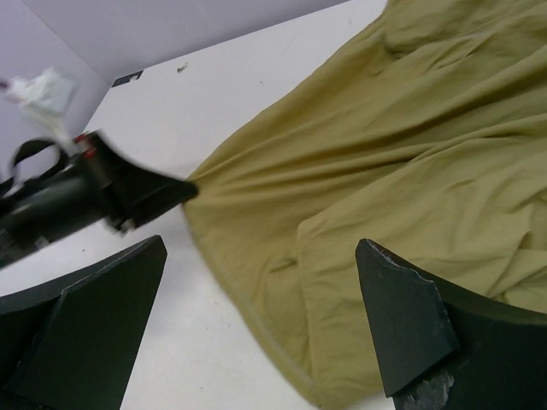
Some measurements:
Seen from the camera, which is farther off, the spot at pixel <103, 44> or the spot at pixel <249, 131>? the spot at pixel <103, 44>
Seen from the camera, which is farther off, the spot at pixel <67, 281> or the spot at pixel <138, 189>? the spot at pixel <138, 189>
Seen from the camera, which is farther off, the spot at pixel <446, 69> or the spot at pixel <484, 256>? the spot at pixel <446, 69>
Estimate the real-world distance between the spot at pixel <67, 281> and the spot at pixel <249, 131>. 13.4 inches
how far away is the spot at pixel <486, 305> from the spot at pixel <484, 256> 7.7 inches
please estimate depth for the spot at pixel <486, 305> 3.0 inches
